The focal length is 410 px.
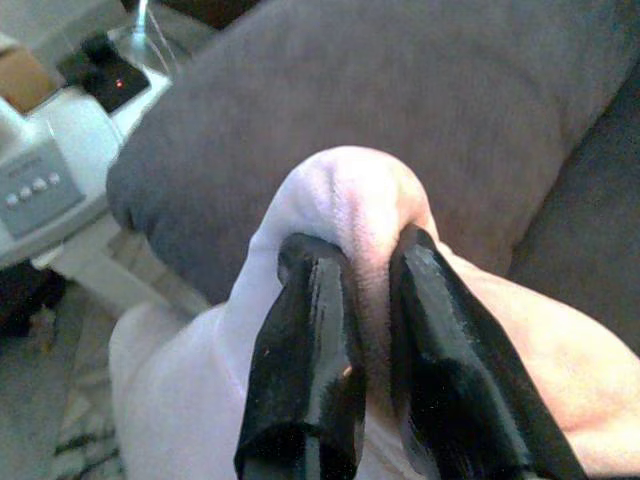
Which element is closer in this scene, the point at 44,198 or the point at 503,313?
the point at 503,313

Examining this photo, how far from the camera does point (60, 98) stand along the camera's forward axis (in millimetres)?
662

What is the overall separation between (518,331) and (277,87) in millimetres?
208

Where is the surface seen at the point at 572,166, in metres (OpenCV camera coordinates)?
(0.215, -0.054, 0.343)

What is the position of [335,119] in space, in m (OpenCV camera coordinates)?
(0.009, -0.066, 0.240)

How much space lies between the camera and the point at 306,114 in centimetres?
24.2

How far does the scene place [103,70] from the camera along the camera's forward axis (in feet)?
2.261

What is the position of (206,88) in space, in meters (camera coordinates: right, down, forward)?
(-0.074, -0.093, 0.265)

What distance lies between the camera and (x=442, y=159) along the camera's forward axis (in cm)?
24.3

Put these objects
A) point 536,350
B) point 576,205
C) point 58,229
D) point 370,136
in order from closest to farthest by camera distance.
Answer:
point 536,350 → point 370,136 → point 576,205 → point 58,229

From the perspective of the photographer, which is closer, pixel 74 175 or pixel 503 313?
pixel 503 313

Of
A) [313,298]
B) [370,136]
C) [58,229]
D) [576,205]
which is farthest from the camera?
[58,229]

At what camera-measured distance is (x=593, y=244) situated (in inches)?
11.78

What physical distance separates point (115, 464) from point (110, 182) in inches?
26.65

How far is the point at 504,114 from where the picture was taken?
0.873 ft

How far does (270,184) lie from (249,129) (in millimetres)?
40

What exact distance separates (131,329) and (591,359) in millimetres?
367

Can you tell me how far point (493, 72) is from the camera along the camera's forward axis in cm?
27.0

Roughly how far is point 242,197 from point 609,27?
367 mm

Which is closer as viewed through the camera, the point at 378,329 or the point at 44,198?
the point at 378,329

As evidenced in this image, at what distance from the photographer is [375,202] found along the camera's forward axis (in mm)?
85

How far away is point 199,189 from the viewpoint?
230 mm

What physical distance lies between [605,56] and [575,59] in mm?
66
